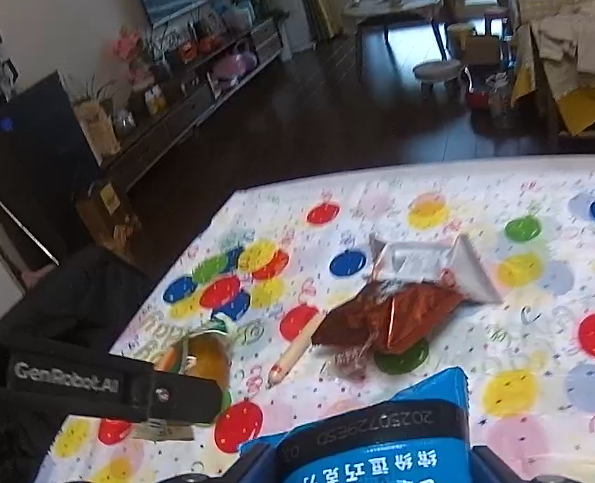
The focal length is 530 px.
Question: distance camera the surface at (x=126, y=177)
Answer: approx. 264.1 cm

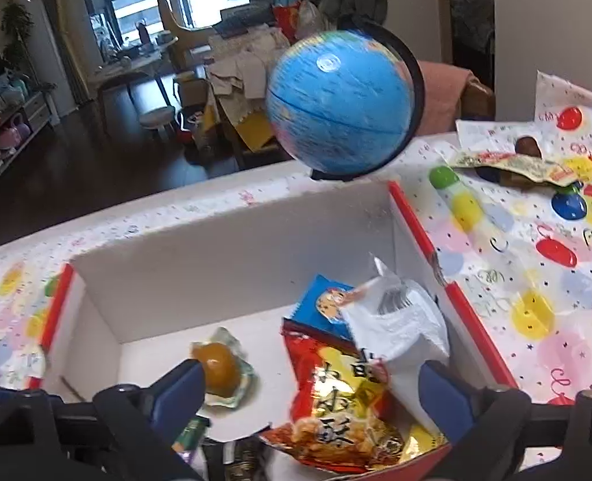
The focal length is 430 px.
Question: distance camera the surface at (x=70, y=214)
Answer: approx. 226.4 cm

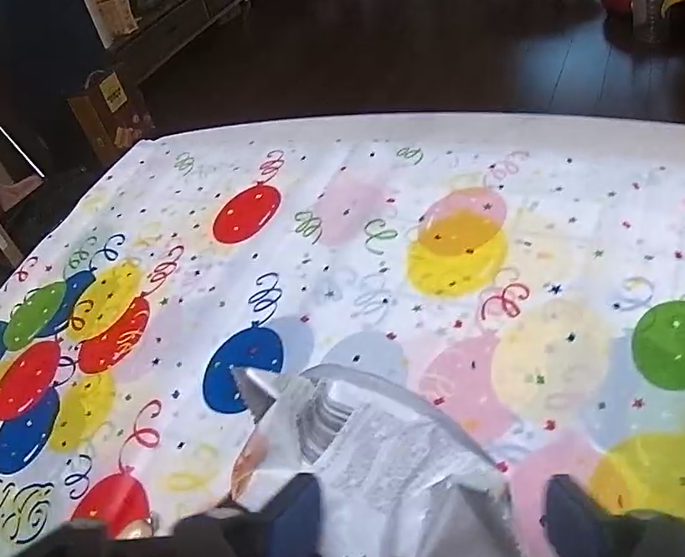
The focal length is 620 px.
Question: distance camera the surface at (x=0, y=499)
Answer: approx. 25.5 cm

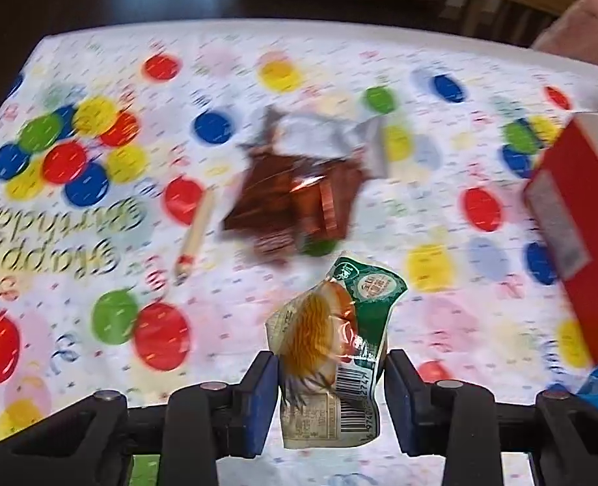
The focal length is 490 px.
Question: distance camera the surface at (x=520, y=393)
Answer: approx. 32.9 cm

